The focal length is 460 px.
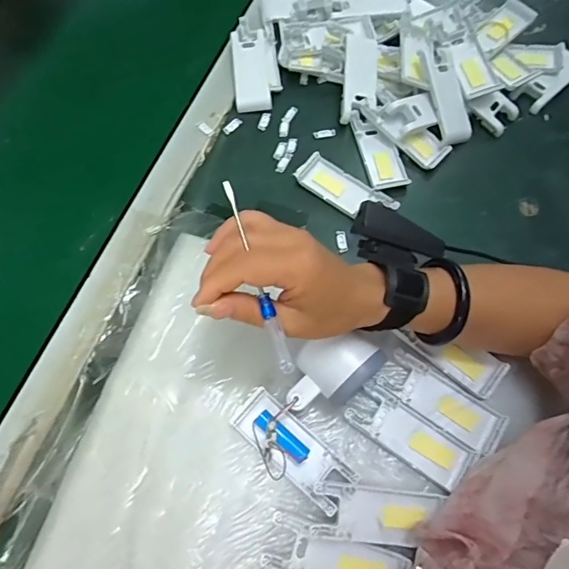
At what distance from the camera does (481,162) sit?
1.652 ft

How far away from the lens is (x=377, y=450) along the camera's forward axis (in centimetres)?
37.6

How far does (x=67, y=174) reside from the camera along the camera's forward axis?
75.0cm

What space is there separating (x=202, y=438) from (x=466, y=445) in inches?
8.48

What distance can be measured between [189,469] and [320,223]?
0.258m

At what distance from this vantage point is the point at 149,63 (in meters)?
0.669

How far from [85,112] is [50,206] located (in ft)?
0.536

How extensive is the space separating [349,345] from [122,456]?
0.203 m

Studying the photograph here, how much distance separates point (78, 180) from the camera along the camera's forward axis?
75.0cm

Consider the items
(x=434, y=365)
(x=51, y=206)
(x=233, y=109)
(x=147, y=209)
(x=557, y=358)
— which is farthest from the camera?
(x=51, y=206)

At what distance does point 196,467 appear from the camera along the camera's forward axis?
37.1 centimetres

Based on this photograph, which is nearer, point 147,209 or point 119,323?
point 119,323

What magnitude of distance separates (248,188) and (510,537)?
0.371m

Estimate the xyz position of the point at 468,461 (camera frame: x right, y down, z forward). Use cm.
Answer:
(14.9, 14.3, 37.4)

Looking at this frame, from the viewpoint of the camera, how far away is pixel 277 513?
357mm

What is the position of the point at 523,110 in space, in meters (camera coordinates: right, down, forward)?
(0.272, -0.198, 0.528)

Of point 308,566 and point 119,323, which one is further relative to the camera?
point 119,323

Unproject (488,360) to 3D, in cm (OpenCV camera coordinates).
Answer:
(17.9, 6.6, 40.5)

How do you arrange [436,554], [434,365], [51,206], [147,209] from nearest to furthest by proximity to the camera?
[436,554]
[434,365]
[147,209]
[51,206]

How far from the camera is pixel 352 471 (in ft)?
1.195

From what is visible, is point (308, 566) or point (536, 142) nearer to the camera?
point (308, 566)

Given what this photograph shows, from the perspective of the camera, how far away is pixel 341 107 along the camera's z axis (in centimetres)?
51.3

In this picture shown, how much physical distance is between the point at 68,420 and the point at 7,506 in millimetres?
74
